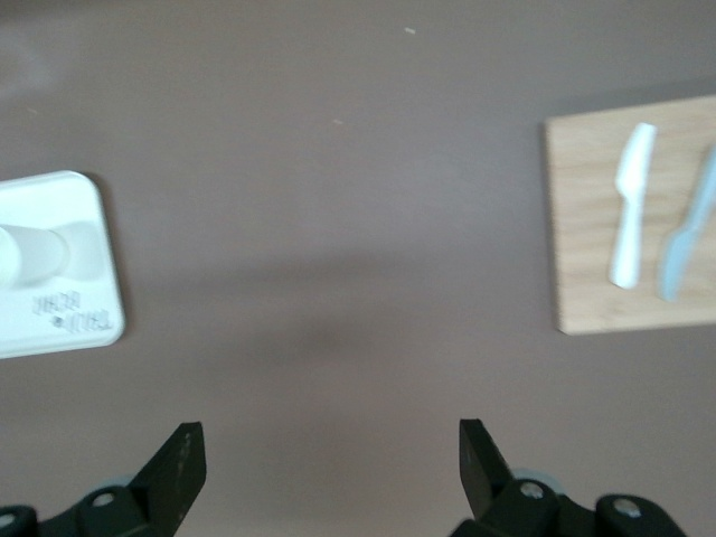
> In gripper coordinates, how is the wooden cutting board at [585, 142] offset from the fingertips? Roughly is fine.
About 255 mm right, 161 mm up and 315 mm forward.
